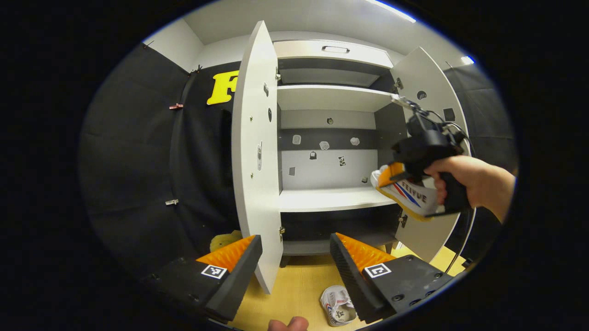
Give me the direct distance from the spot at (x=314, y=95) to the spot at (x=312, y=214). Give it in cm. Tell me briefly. The 3D distance between the spot at (x=314, y=95) and the spot at (x=312, y=214) comes to 61.2 cm.
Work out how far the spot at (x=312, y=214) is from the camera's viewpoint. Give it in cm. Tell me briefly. The estimated depth of the spot at (x=312, y=214) from the camera is 69.5 cm.
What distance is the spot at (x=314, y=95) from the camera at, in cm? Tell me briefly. Seen from the camera, the spot at (x=314, y=95) lies at a depth of 49.3 cm.
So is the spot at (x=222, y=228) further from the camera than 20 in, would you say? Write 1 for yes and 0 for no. 1
